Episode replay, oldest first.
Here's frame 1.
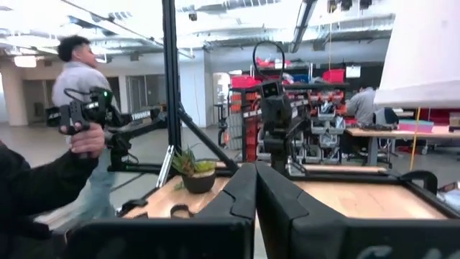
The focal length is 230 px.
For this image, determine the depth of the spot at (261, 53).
~485 cm
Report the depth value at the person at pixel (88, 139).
~54 cm
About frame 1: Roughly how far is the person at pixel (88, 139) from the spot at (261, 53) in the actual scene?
~470 cm
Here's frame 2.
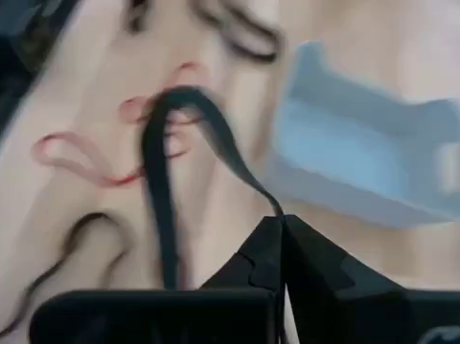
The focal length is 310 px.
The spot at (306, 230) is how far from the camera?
~9 cm
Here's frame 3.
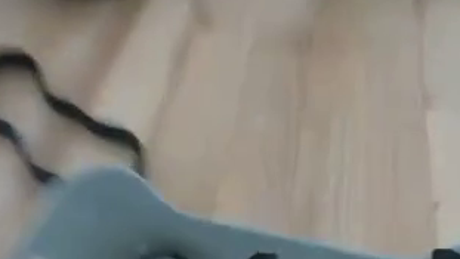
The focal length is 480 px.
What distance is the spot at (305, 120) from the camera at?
~34 cm
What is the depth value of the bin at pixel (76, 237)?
~21 cm
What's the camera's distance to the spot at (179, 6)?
~43 cm
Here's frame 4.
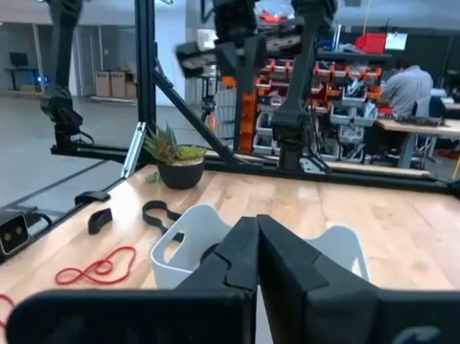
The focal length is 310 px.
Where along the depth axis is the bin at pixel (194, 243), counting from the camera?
~38 cm
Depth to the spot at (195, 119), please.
~74 cm
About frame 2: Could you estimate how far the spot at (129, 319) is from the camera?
~4 cm
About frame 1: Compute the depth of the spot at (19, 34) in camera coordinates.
~443 cm
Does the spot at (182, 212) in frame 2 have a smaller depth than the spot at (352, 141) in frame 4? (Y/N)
Y
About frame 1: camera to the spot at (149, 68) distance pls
~508 cm
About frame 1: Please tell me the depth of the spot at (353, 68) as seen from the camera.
~379 cm
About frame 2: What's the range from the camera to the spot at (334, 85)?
~33 cm
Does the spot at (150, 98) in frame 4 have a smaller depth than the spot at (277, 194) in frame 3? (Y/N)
N
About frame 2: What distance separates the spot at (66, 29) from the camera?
~33 cm
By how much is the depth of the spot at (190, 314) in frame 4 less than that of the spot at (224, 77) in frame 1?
500 cm
